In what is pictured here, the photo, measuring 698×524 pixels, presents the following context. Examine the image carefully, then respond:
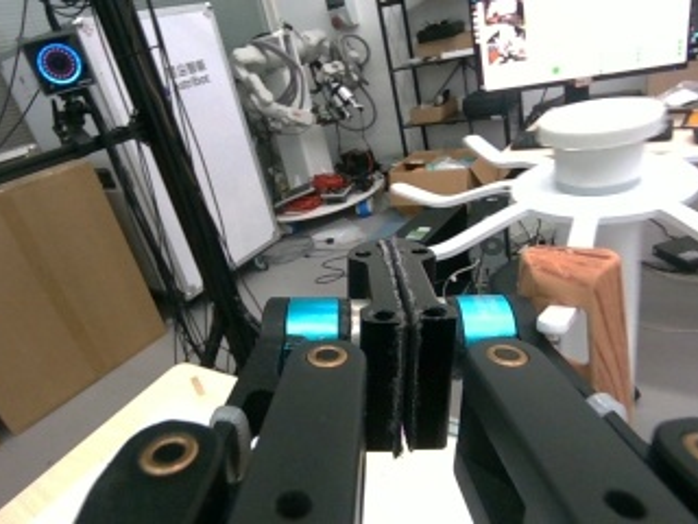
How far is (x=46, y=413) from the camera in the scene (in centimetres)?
188.4

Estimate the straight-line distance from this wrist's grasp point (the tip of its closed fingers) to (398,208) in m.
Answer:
2.79

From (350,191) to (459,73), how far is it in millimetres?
991

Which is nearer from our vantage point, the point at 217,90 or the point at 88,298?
the point at 88,298

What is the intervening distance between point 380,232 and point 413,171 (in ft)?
1.27

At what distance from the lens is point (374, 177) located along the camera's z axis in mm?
3206

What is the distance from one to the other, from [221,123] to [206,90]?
17.2 centimetres

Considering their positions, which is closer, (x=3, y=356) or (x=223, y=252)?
(x=223, y=252)

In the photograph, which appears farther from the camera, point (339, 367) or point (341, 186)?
point (341, 186)

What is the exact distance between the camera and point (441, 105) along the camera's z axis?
2.89 metres

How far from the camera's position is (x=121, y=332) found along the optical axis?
2107mm

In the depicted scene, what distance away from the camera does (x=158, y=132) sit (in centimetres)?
138.2

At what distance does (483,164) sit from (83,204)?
1935mm

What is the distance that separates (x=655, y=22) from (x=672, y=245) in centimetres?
91.4

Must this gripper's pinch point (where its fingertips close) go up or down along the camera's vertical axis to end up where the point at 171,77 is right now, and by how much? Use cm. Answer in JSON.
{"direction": "up", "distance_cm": 56.2}

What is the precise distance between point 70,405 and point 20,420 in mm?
182

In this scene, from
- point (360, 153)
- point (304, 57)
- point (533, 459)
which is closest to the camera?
point (533, 459)

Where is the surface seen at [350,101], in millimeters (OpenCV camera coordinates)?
(5, -991, 2923)

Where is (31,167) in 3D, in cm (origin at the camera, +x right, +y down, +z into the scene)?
(-80.4, -24.1, 117.4)

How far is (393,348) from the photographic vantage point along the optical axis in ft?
0.28

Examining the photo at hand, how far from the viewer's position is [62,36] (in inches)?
42.59

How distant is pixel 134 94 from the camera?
4.390ft

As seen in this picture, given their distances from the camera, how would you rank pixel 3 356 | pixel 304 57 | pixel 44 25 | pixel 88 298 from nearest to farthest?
pixel 44 25 → pixel 3 356 → pixel 88 298 → pixel 304 57

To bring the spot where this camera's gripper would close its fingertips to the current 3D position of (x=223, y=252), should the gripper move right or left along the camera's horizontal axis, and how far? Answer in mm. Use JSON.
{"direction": "left", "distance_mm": 431}

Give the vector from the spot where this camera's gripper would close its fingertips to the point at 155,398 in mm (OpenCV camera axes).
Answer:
(-331, 223, 675)

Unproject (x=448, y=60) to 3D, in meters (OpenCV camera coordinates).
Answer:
(0.584, -1.191, 2.797)

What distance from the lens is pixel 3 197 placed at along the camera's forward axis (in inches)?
67.68
